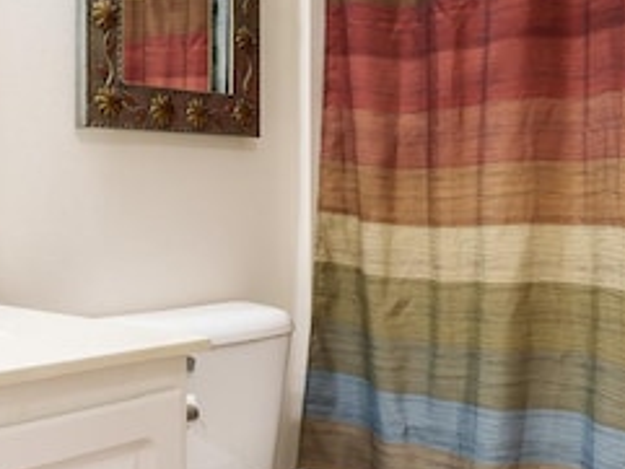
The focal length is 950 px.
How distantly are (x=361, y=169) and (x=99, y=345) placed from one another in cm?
100

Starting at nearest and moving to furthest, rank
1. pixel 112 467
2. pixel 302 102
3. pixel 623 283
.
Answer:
pixel 112 467 → pixel 623 283 → pixel 302 102

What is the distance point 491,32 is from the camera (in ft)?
6.32

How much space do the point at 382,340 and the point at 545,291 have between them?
0.39 metres

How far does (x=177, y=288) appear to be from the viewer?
196 centimetres

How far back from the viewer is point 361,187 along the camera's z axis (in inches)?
83.6

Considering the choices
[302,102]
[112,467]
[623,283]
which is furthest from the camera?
[302,102]

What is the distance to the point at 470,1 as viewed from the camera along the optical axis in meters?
1.98

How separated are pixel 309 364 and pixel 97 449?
103cm

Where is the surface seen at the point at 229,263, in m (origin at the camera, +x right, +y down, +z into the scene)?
(-0.18, 0.06, 2.07)

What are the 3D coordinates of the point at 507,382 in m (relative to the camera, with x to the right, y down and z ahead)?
(0.39, 0.30, 1.92)

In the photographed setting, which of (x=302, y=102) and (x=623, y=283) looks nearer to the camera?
(x=623, y=283)

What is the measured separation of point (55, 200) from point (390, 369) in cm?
82

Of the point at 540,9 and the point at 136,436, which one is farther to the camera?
the point at 540,9

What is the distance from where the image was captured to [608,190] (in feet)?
5.90

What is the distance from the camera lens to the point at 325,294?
2172 millimetres

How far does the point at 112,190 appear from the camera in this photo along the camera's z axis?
1.84 meters

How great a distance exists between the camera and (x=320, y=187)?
217cm

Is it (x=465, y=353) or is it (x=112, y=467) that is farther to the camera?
(x=465, y=353)

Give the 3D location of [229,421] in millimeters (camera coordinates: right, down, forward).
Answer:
(-159, 356, 1821)

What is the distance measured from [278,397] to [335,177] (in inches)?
20.5

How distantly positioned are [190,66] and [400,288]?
0.66 meters

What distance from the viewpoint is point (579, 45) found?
186cm
